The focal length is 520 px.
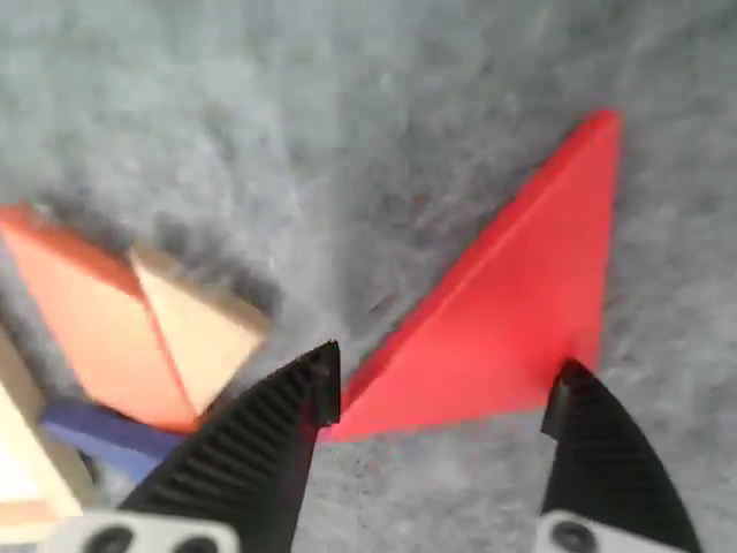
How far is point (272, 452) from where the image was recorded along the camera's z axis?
0.301 ft

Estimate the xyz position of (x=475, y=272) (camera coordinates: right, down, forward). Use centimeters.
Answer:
(2.3, 0.0, 10.8)

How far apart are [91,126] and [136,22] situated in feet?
0.071

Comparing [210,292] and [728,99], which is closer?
[728,99]

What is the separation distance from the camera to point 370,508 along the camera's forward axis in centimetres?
15.4

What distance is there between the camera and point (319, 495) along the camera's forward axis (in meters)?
0.153

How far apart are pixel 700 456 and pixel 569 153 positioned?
9.4 centimetres

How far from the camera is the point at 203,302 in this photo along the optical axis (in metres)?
0.117

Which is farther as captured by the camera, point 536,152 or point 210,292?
point 210,292

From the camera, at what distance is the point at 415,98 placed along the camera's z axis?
9.1 cm

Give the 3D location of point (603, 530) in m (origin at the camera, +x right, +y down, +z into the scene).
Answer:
(0.034, 0.036, 0.073)

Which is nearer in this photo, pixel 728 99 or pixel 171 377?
pixel 728 99

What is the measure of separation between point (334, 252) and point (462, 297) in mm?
29

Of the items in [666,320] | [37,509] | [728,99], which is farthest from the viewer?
[37,509]

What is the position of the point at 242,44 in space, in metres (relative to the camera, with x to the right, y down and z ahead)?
(-0.020, -0.038, 0.088)

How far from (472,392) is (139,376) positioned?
0.082m

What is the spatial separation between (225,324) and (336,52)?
6.4 centimetres

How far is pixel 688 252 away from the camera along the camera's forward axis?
0.104m

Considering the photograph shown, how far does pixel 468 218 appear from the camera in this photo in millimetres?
103

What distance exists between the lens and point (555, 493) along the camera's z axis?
8.1cm

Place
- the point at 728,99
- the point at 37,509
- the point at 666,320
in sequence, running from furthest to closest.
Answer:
the point at 37,509 → the point at 666,320 → the point at 728,99

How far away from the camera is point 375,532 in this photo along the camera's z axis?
16.0 cm
